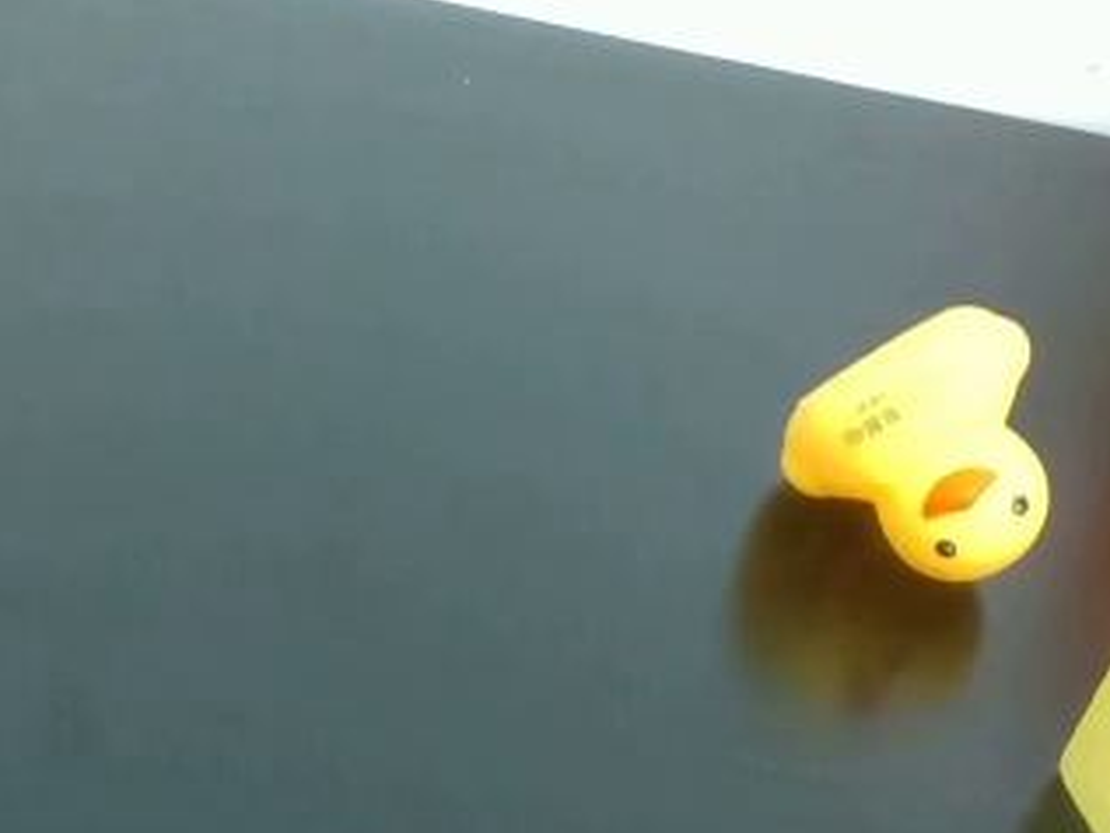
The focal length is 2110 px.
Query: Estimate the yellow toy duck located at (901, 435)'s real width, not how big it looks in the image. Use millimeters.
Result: 45
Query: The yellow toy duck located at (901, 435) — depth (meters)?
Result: 0.393
